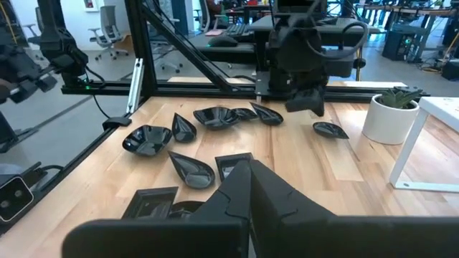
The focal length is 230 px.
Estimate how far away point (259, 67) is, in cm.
91.8
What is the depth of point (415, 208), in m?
0.309
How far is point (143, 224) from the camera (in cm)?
3.4
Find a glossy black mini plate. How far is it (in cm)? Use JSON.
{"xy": [195, 172], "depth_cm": 36.0}
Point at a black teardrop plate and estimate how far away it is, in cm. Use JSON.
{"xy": [148, 138], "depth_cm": 42.9}
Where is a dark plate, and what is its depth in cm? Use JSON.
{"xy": [217, 117], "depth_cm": 50.9}
